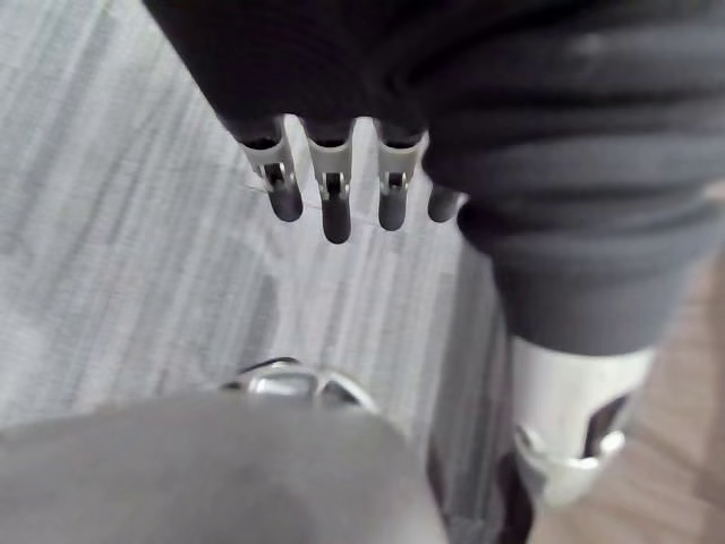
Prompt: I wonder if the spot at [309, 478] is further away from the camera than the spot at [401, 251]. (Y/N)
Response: N

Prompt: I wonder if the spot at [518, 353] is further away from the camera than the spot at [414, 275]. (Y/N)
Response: N

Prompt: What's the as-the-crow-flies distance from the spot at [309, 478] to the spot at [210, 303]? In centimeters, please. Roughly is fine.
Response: 43 cm

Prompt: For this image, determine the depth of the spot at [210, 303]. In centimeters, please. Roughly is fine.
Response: 55 cm

